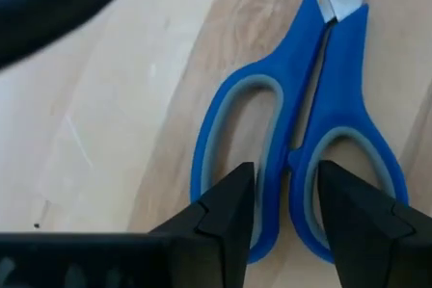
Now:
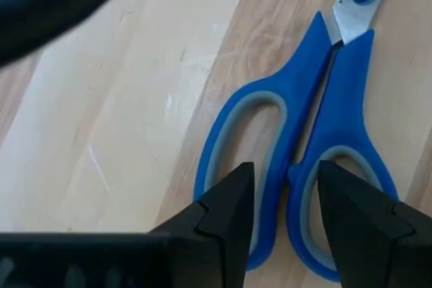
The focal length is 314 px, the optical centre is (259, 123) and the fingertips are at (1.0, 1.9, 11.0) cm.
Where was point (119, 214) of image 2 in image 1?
[100, 189]
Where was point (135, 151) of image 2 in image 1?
[117, 123]
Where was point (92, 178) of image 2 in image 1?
[71, 151]
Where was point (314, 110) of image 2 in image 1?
[312, 88]
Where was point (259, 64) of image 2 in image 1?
[248, 32]
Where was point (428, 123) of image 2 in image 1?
[420, 97]
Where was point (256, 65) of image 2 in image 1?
[245, 34]
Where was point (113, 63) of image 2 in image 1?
[93, 30]
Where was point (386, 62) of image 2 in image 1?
[380, 35]
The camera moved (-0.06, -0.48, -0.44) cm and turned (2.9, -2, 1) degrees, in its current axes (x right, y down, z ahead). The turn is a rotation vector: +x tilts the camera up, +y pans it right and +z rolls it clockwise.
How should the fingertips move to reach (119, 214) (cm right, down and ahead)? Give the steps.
Match in image 1: (100, 189)
Lens distortion: small
Without the rotation = (100, 189) rotated by (-2.9, 2, -1) degrees = (113, 207)
Parallax in y = 207 - 214 = -7 px, too small to triangulate
Depth ≈ 13.6 cm
Right of the camera = (x - centre x) × depth / focal length = (119 - 259) × 13.6 / 314 = -6.1 cm
Down from the camera = (y - centre y) × depth / focal length = (214 - 123) × 13.6 / 314 = 3.9 cm
Offset = (right, down, depth) - fingertips = (-6.1, 3.9, 13.6) - (1.0, 1.9, 11.0) = (-7.1, 2.0, 2.6) cm
Between the fingers? no
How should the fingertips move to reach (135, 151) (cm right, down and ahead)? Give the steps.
Match in image 1: (117, 123)
Lens distortion: small
Without the rotation = (117, 123) rotated by (-2.9, 2, -1) degrees = (130, 141)
Parallax in y = 141 - 151 = -10 px
Pixels from centre = 141 - 123 = 18 px
Depth = (focal length × move down - pixels from centre × move ahead) / parallax = (314 × (-0.48) - 18 × (-0.44)) / (-10) = (-150.72 - (-7.92)) / (-10) = -142.8 / (-10) = 14.3 cm
Right of the camera = (x - centre x) × depth / focal length = (135 - 259) × 14.3 / 314 = -5.6 cm
Down from the camera = (y - centre y) × depth / focal length = (151 - 123) × 14.3 / 314 = 1.3 cm
Offset = (right, down, depth) - fingertips = (-5.6, 1.3, 14.3) - (1.0, 1.9, 11.0) = (-6.6, -0.6, 3.3) cm
Between the fingers? no
